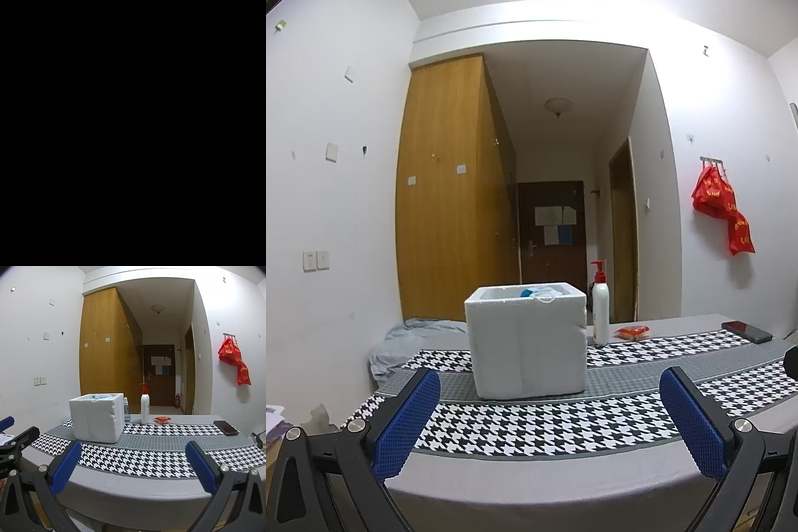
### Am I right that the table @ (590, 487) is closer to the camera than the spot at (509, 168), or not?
yes

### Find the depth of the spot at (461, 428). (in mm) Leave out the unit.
302

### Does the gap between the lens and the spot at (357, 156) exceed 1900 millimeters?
no

